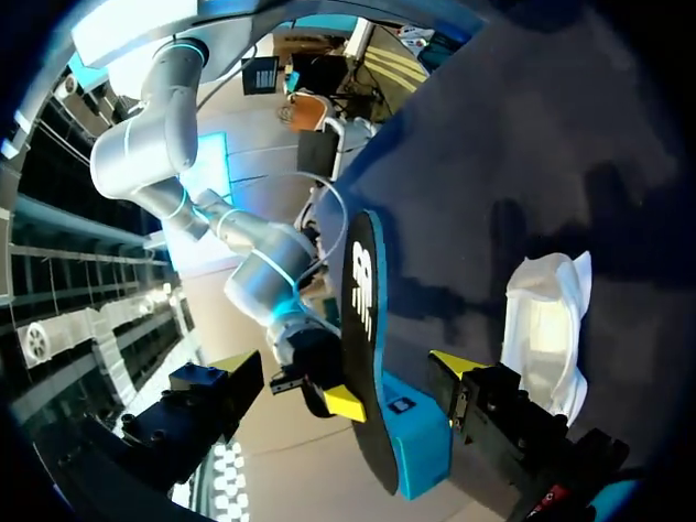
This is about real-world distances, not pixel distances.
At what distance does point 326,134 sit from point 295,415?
263.0cm

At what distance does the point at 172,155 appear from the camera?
224 mm

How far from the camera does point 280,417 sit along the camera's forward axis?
203.6cm

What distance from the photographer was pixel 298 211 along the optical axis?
211.4cm

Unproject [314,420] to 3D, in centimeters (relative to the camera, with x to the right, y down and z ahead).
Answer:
(-36.0, 171.4, 207.4)

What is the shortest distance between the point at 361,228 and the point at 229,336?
7.915ft

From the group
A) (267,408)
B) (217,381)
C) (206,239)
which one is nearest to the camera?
(217,381)

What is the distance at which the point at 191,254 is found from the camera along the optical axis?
63.80 inches

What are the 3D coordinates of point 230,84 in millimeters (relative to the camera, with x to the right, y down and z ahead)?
(-1271, -1945, 1755)

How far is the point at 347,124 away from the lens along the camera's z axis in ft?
4.443

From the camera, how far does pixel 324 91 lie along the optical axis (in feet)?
6.398

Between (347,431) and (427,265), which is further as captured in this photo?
(347,431)

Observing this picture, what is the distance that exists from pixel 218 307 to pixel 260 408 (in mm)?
1219

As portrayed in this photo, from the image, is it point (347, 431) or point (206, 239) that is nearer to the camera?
point (206, 239)

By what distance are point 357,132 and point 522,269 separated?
1.480 meters

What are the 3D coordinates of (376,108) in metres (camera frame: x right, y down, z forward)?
(0.230, -1.243, 1.596)

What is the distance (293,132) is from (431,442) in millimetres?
2288

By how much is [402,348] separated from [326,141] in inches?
50.57

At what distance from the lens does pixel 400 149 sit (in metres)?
0.421

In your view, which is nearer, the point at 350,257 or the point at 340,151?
the point at 350,257

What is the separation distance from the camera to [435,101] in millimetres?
300

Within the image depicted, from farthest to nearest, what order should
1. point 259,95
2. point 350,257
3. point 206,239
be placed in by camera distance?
point 259,95 > point 206,239 > point 350,257

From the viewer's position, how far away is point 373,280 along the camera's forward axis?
12.5 centimetres
